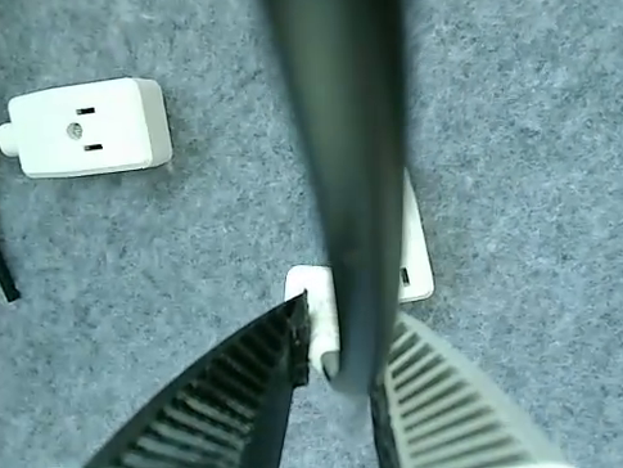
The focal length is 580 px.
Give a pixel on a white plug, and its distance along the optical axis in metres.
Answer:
[415, 260], 0.199 metres

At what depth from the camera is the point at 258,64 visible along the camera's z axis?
201 millimetres

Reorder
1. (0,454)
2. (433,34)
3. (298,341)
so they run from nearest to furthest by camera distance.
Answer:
1. (298,341)
2. (433,34)
3. (0,454)

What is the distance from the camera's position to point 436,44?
189 millimetres

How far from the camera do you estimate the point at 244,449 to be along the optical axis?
3.49 inches

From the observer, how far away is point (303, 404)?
23.8 centimetres

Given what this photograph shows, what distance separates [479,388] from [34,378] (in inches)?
8.63

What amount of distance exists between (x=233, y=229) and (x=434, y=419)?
0.140 metres

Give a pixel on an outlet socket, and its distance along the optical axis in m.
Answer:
(85, 130), 0.193 m

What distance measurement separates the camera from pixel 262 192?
214 millimetres

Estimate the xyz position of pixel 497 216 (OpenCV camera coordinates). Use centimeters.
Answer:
(6.6, -0.6, 20.2)

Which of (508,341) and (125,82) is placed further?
(508,341)

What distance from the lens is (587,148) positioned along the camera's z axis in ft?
0.625

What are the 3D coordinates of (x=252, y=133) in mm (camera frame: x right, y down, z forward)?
(-21, -36, 208)

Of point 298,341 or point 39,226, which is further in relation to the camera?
point 39,226

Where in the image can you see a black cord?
[337, 113]

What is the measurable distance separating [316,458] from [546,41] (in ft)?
0.601

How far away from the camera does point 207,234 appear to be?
0.223m

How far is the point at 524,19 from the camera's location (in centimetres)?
18.2
